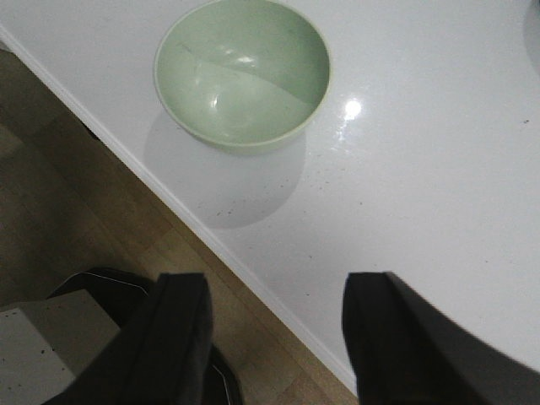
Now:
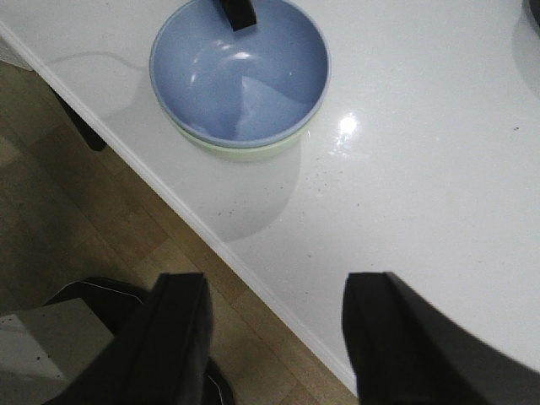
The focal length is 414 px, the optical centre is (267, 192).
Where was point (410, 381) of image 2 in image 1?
on the gripper
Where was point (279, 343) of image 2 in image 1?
[283, 332]
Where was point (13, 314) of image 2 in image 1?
[17, 307]
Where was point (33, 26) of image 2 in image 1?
[25, 19]
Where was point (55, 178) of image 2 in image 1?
[57, 168]
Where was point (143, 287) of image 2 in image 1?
[147, 277]
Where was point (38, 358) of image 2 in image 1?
[42, 351]
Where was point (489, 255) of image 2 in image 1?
[496, 254]
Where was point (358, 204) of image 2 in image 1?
[360, 202]
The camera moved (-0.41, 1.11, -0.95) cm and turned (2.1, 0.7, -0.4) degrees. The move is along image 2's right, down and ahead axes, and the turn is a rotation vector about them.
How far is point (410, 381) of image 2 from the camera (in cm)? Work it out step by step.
Same point in image 1: it moves with the camera, so can't triangulate
Depth by eye ≈ 7.6 cm
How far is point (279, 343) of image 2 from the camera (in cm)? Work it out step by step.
Same point in image 1: (283, 332)
Lens distortion: small
Without the rotation = (283, 332) rotated by (-2.1, -0.7, 0.4) degrees = (277, 349)
Disparity in y = 349 − 343 = 6 px, too small to triangulate
Depth by eye ≈ 104.8 cm
